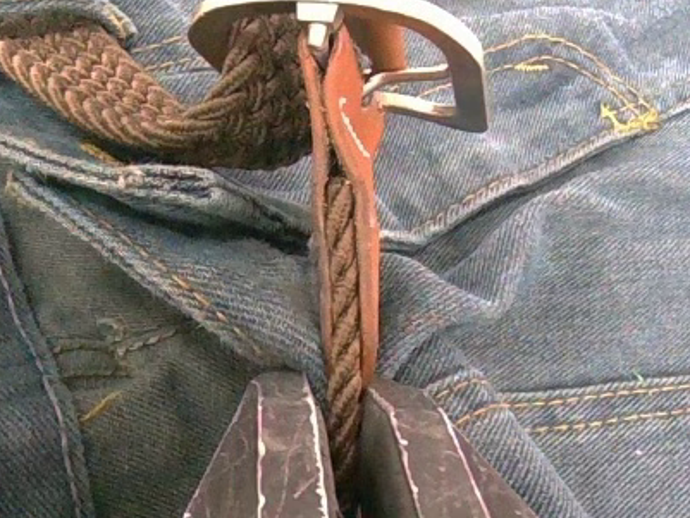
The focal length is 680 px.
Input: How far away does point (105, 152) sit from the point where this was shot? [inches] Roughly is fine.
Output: about 5 in
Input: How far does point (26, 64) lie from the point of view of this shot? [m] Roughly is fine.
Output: about 0.12 m
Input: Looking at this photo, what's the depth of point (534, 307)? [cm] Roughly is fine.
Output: about 16 cm
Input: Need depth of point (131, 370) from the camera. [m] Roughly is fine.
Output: about 0.12 m
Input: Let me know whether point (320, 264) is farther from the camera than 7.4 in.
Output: no
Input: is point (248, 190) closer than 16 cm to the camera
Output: yes
